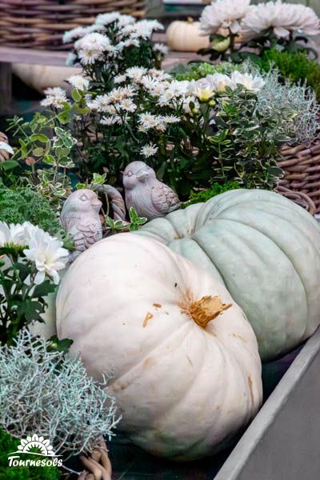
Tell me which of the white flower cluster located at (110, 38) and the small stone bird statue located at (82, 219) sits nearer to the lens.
the small stone bird statue
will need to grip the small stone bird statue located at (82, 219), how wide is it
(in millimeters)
59 mm
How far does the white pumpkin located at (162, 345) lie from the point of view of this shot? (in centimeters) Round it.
180 cm
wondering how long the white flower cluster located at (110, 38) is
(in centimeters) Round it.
18 cm
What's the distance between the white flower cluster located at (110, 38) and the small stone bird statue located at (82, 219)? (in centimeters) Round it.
65 cm
